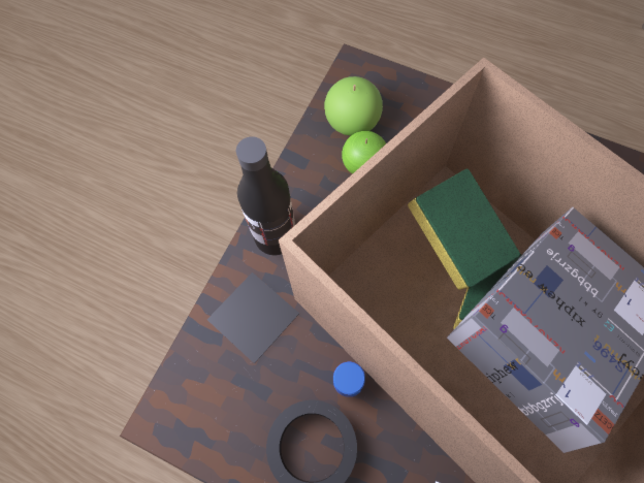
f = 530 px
Question: What distance separates the bottle at [263, 196] from the box at [565, 332] in inches?
Answer: 13.0

Question: What's the distance between pixel [231, 365] and the cylinder at [349, 379] in inches?
Answer: 6.1

Question: What depth does the camera see the bottle at [263, 196] at in inches?
Answer: 23.0

Question: Depth difference? pixel [412, 323] vs. the box at [565, 332]. Answer in inches.
Answer: 7.6

Question: how far apart pixel [351, 163] and pixel [412, 323]
Answer in inches.
Answer: 9.1

Question: Tell me how far into the scene the cylinder at [349, 379] sits, measured from the camera. Answer in inches.
Answer: 25.0

Question: At what distance from the camera does pixel [251, 323] appear in inches?
Answer: 27.5

Question: is pixel [231, 365] further away than 10 in from cam
Return a boolean.
Answer: true

